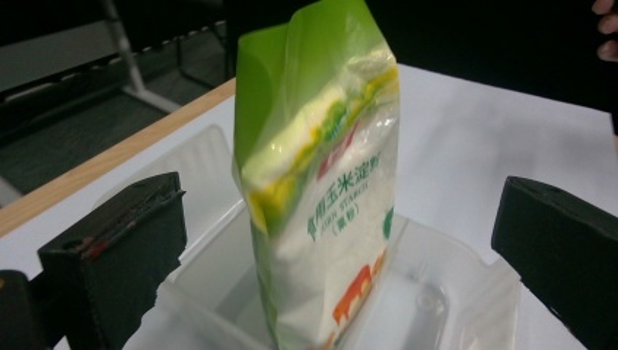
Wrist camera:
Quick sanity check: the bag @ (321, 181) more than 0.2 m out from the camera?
No.
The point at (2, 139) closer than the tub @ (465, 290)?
No.
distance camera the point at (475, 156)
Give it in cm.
39.1 cm.
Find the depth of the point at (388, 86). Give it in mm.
171 mm.
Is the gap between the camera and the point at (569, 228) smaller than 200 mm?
Yes.
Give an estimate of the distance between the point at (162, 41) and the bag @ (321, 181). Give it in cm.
264.8 cm.
